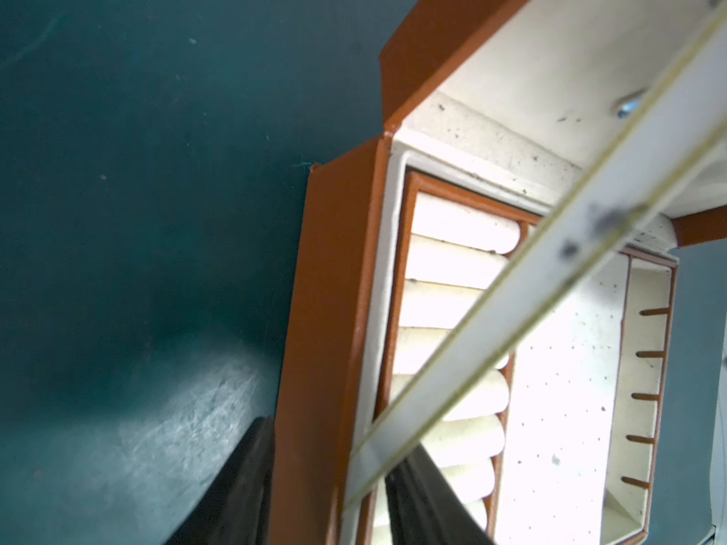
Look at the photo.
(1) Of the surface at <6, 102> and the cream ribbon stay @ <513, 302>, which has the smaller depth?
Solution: The cream ribbon stay @ <513, 302>.
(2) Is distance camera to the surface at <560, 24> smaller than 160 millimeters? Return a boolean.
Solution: true
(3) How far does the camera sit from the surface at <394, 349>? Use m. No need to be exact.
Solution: Somewhere near 0.09 meters.
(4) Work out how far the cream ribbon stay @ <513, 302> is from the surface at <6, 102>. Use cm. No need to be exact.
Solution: Roughly 15 centimeters in a straight line.
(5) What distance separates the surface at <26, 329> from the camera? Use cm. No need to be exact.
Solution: Around 9 centimeters.
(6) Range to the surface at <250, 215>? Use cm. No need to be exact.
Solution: Maybe 13 centimeters.
